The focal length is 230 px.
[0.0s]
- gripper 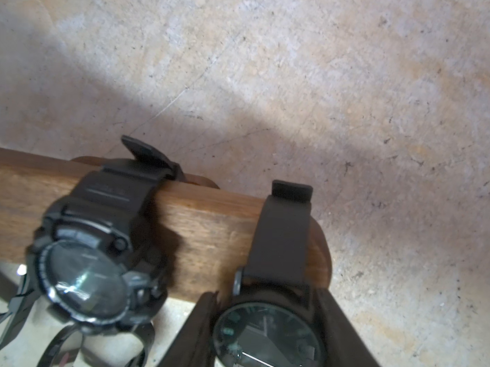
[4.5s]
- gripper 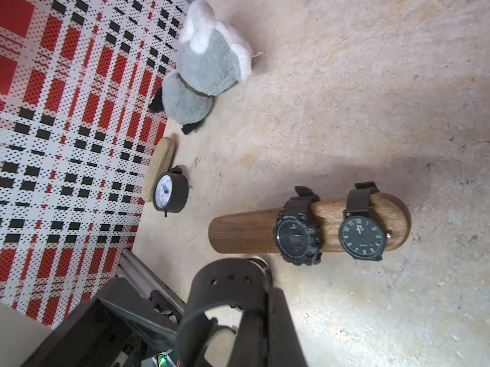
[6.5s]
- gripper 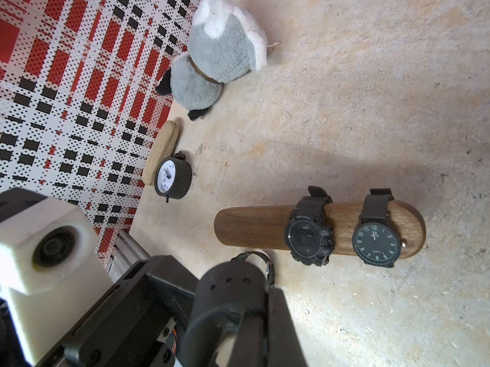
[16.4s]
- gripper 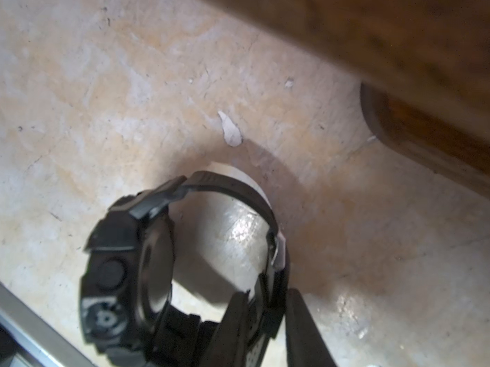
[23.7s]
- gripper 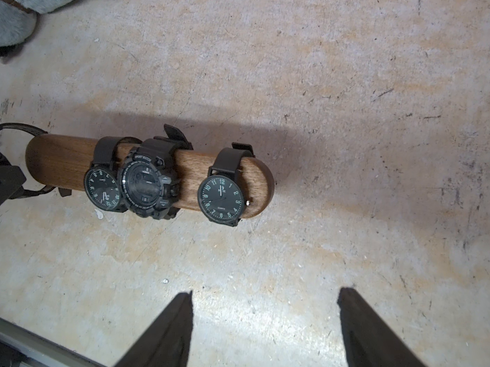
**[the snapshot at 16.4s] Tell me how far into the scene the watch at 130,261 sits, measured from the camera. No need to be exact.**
around 7 cm

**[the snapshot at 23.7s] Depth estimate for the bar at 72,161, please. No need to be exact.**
around 24 cm

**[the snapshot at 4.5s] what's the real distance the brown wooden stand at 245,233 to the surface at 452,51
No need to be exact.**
around 32 cm

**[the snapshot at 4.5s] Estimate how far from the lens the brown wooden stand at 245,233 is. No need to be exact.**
around 30 cm

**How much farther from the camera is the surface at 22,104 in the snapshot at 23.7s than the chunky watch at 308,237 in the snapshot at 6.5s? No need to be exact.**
15 cm

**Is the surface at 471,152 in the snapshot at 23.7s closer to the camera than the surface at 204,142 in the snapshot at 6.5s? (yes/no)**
yes

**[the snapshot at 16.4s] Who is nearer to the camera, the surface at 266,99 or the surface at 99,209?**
the surface at 266,99

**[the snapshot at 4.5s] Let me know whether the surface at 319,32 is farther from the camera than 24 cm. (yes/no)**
yes

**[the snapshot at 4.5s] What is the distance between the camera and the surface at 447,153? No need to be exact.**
around 24 cm

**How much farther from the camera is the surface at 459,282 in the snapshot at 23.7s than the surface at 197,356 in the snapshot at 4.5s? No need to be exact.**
11 cm

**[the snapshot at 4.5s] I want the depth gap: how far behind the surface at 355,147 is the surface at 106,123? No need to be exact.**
around 31 cm

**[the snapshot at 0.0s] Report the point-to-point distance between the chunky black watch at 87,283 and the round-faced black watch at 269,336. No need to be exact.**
around 7 cm

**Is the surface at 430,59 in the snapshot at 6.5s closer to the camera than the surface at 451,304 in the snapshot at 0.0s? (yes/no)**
no

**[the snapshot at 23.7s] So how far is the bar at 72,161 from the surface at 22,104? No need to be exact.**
around 25 cm

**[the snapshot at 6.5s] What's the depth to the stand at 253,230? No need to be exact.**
around 30 cm

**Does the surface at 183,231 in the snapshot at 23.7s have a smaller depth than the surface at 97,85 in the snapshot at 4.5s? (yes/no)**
yes

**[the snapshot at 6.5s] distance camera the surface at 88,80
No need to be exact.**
around 56 cm

